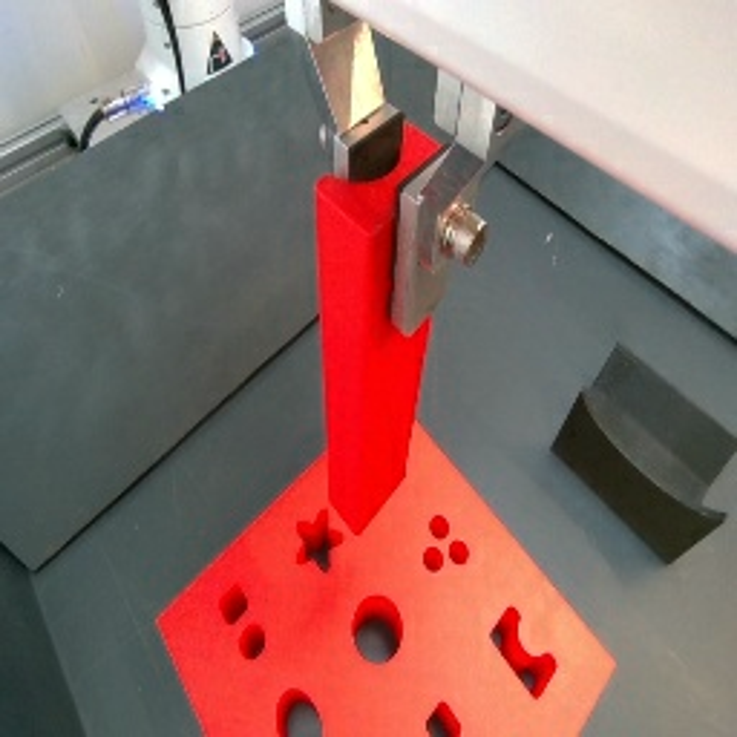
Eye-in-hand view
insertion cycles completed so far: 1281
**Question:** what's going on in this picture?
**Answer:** Metal gripper jaws hold a tall red block over a red board with shaped cutouts, with a dark curved block off to the right on a grey surface.

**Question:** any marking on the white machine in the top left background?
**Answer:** Yes, there's a dark triangular mark on it.

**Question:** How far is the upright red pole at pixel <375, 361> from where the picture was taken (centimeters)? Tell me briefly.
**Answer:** It's 16.0 centimeters away.

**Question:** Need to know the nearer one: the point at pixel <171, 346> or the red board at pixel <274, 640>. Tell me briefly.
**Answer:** I'd say the red board.

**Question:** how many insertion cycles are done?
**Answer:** 1281 cycles

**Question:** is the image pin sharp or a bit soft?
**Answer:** A bit soft

